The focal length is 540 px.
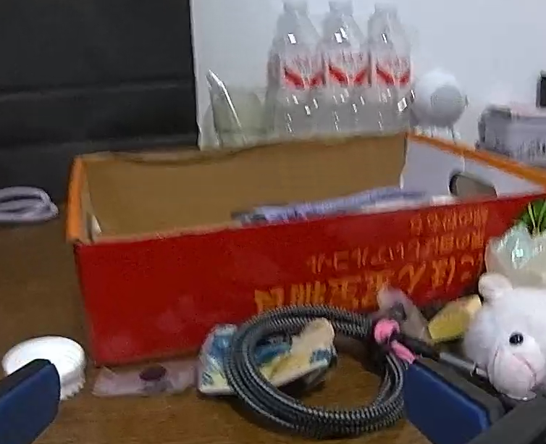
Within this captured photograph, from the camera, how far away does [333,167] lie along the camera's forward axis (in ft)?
1.729

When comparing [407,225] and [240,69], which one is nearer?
[407,225]

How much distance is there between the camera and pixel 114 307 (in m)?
0.259

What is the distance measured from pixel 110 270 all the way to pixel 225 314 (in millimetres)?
66

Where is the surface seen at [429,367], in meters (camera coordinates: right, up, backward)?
(0.040, -0.037, -0.131)

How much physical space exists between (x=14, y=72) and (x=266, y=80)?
33.5 centimetres

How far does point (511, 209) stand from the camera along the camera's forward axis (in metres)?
0.324

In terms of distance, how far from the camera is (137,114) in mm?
588

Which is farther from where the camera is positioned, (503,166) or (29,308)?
(503,166)

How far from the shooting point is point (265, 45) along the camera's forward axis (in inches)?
27.91

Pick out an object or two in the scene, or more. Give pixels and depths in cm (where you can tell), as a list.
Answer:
- coiled black cable (323, 369)
- white bottle cap (69, 358): 24.8 cm

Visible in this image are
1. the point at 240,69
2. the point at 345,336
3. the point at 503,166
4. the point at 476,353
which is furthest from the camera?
the point at 240,69

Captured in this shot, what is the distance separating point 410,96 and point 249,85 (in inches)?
8.78

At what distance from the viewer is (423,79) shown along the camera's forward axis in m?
0.721

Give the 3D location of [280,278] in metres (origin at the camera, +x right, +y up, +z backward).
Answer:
(0.004, -0.030, -0.283)

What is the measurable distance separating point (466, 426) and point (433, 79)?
673 millimetres

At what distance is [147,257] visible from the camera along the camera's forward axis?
0.838 feet

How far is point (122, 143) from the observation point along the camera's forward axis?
59.2cm
